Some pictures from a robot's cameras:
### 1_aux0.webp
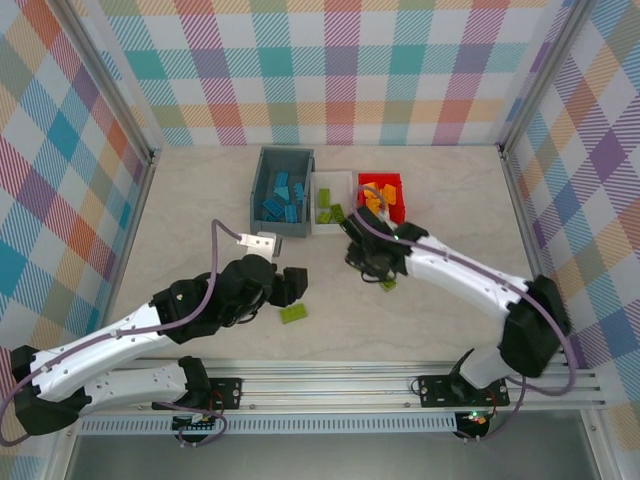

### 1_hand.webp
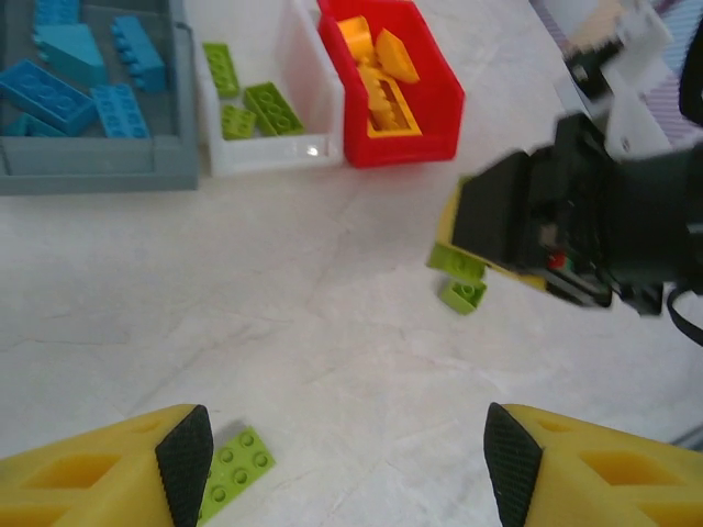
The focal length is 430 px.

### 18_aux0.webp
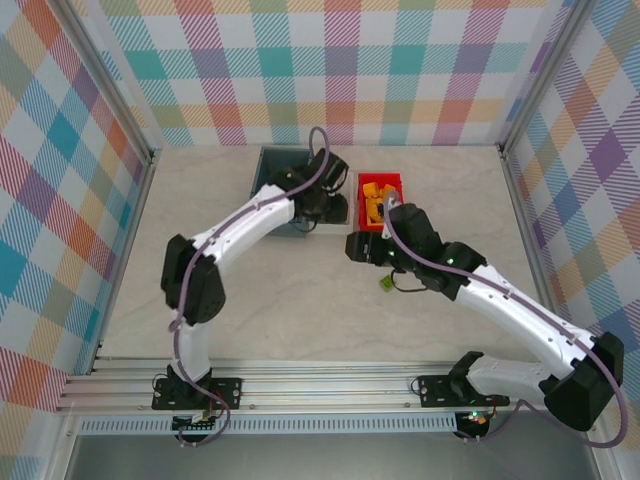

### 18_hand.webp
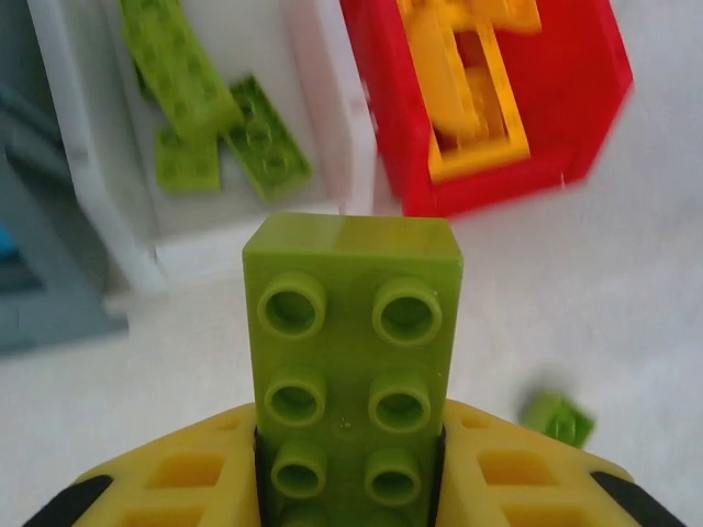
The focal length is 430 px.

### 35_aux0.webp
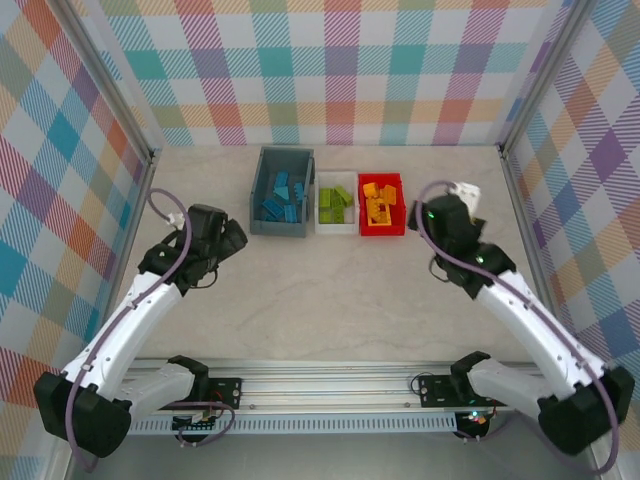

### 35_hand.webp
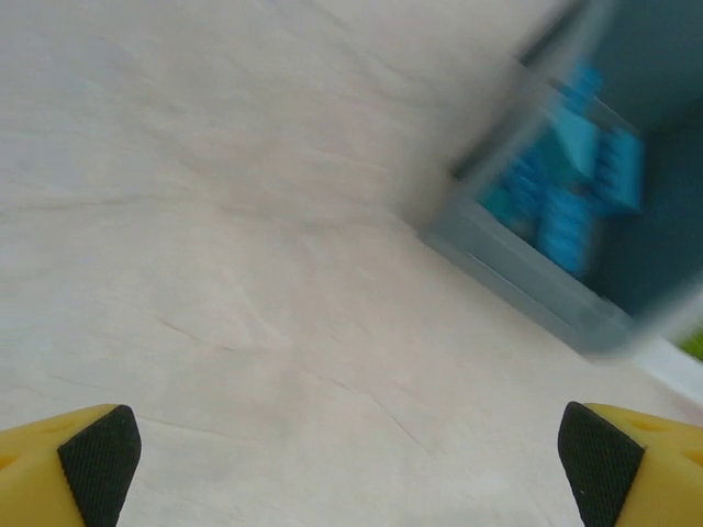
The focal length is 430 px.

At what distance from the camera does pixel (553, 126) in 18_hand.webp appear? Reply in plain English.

About 253 millimeters from the camera.

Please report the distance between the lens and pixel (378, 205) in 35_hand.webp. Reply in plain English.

315 millimeters, roughly.

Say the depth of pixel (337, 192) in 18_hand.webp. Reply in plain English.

It's 236 millimeters away.

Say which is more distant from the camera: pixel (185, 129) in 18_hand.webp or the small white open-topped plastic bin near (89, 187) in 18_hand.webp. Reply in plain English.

Pixel (185, 129) in 18_hand.webp is deeper.

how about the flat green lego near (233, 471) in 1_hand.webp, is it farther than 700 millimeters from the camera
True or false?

false

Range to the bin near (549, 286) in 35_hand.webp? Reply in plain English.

About 273 millimeters.

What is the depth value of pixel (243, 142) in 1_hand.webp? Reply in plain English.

About 358 millimeters from the camera.

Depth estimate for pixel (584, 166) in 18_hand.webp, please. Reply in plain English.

244 millimeters.

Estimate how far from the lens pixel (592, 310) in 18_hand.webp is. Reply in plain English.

Maybe 290 millimeters.

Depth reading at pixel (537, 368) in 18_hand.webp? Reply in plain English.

It's roughly 281 millimeters from the lens.

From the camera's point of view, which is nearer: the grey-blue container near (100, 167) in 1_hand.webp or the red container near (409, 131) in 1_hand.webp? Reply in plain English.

That would be the grey-blue container.

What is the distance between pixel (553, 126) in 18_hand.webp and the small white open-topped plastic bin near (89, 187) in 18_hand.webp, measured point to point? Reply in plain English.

Looks like 243 millimeters.

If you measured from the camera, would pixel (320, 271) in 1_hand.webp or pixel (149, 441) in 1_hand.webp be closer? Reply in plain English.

Going with pixel (149, 441) in 1_hand.webp.

